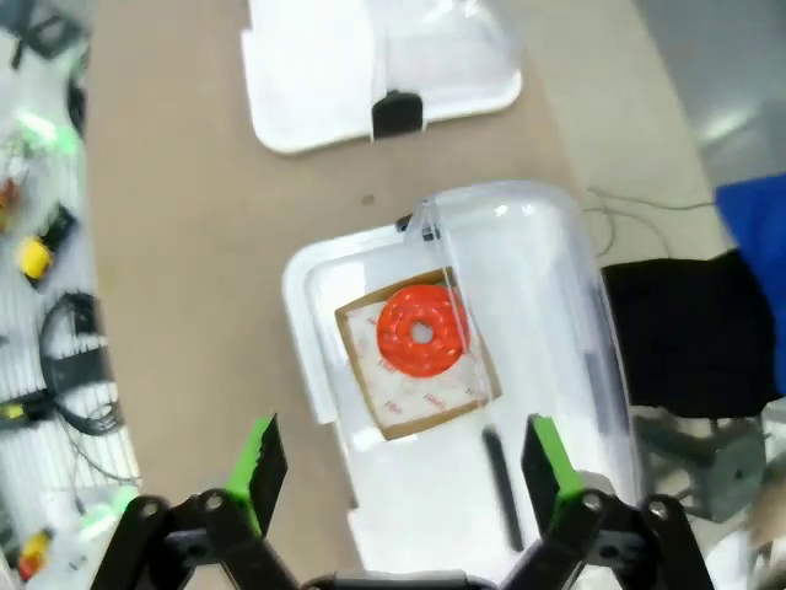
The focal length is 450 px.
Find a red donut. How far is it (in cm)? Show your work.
Pixel: (421, 304)
Edges: (404, 288), (430, 376)
Span in the image = √((430 - 404)² + (376 - 288)²) = 92 px
True span ≈ 9.0 cm
Distance = focal length × true span / span in the image = 450 × 9.0 / 92 = 44.0 cm
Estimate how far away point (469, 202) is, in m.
0.29
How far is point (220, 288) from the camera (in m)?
0.47
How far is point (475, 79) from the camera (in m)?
0.44
